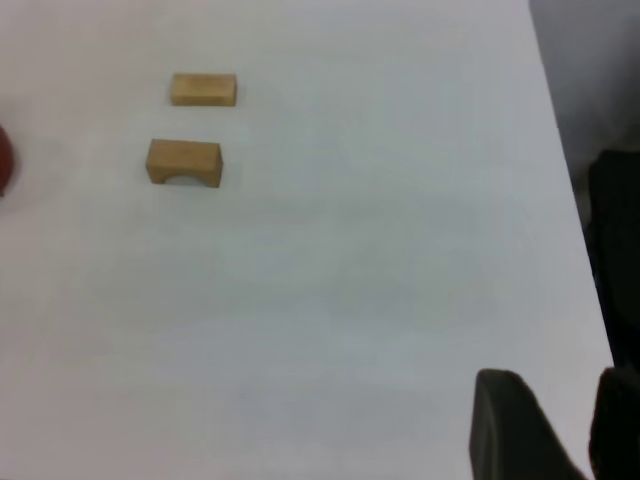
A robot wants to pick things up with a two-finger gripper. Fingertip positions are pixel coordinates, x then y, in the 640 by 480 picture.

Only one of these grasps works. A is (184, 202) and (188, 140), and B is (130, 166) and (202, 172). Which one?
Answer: A

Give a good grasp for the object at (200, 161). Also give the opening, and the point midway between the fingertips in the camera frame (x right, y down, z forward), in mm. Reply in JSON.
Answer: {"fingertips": [[140, 166], [234, 176]], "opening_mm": 88, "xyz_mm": [-117, -68, 563]}

